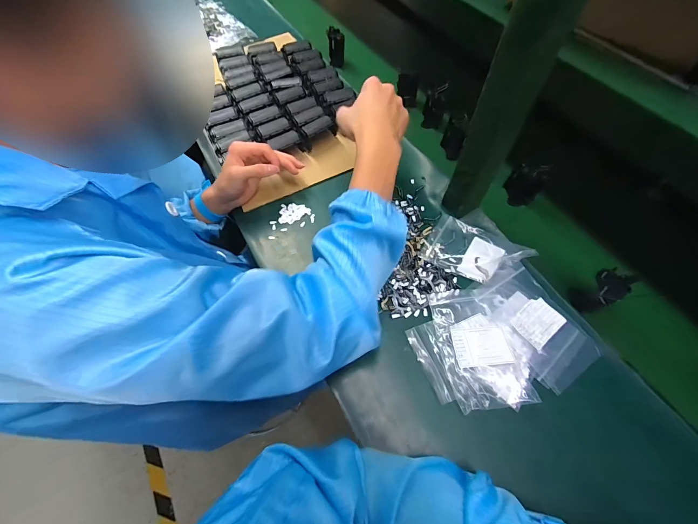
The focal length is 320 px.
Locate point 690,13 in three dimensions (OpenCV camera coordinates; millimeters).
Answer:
(827, -600, 768)

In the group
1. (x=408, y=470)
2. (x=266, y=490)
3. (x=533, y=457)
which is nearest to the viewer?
(x=266, y=490)

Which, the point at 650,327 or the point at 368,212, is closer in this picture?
the point at 368,212

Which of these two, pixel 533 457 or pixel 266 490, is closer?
pixel 266 490

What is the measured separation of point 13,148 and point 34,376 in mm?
186

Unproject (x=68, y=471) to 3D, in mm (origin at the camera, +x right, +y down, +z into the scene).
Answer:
(-892, 666, 1008)

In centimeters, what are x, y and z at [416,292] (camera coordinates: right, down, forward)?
(9.7, 4.4, 45.7)

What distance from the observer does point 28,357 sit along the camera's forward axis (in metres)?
0.200

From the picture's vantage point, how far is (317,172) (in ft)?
1.915

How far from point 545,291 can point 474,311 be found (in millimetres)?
107

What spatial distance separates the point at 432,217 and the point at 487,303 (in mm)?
167

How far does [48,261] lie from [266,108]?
517 millimetres

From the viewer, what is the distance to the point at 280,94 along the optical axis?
650 millimetres

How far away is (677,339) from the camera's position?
1.383 feet

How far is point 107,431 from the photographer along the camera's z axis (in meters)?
0.458

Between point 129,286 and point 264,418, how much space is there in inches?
21.76

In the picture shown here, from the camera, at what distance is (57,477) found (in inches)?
39.34

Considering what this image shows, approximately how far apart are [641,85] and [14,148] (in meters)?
1.044

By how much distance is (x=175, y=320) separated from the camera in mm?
250

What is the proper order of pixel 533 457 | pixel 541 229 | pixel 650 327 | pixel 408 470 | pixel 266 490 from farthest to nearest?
pixel 541 229 → pixel 650 327 → pixel 533 457 → pixel 408 470 → pixel 266 490

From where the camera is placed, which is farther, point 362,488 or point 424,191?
point 424,191

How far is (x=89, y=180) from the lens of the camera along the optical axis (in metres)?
0.296

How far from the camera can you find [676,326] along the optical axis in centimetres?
42.4
